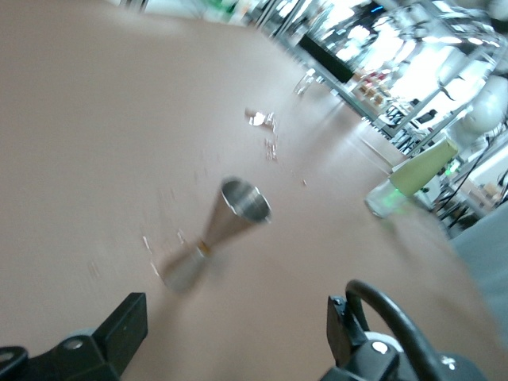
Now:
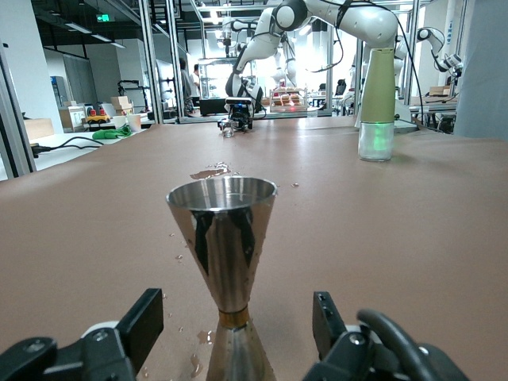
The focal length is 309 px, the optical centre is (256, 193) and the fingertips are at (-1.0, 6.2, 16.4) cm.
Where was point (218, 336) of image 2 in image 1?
[192, 247]
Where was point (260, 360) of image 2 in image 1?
[200, 273]
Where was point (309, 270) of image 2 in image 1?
[262, 250]
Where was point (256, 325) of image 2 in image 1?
[213, 257]
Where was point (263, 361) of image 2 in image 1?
[201, 275]
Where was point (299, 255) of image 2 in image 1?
[265, 236]
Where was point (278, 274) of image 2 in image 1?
[247, 239]
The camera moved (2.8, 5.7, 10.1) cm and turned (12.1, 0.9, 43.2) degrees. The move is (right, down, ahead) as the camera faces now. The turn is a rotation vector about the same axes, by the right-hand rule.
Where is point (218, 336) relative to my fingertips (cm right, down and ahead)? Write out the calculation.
Match in image 1: (192, 247)
Lens distortion: small
With the camera's turn undone = (192, 247) rotated by (-12.1, -0.9, -43.2) degrees = (266, 346)
Parallax in x = 266 - 218 = 48 px
Pixels from centre = 266 - 256 = 10 px
Depth = (focal length × move right - pixels from centre × move ahead) / parallax = (309 × 2.8 - 10 × 10.1) / 48 = (865.2 - 101) / 48 = 764.2 / 48 = 15.9 cm
Right of the camera = (x - centre x) × depth / focal length = (218 - 256) × 15.9 / 309 = -2.0 cm
Down from the camera = (y - centre y) × depth / focal length = (336 - 193) × 15.9 / 309 = 7.4 cm
Offset = (right, down, depth) - fingertips = (-2.0, 7.4, 15.9) - (-1.0, 6.2, 16.4) = (-1.0, 1.2, -0.5) cm
Between the fingers? maybe
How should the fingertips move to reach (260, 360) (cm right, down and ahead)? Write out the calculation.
Match in image 1: (200, 273)
Lens distortion: small
With the camera's turn undone = (200, 273) rotated by (-12.1, -0.9, -43.2) degrees = (292, 363)
Parallax in x = 292 - 260 = 32 px
Pixels from centre = 292 - 256 = 36 px
Depth = (focal length × move right - pixels from centre × move ahead) / parallax = (309 × 2.8 - 36 × 10.1) / 32 = (865.2 - 363.6) / 32 = 501.6 / 32 = 15.7 cm
Right of the camera = (x - centre x) × depth / focal length = (260 - 256) × 15.7 / 309 = 0.2 cm
Down from the camera = (y - centre y) × depth / focal length = (360 - 193) × 15.7 / 309 = 8.5 cm
Offset = (right, down, depth) - fingertips = (0.2, 8.5, 15.7) - (-1.0, 6.2, 16.4) = (1.2, 2.3, -0.7) cm
Between the fingers? no
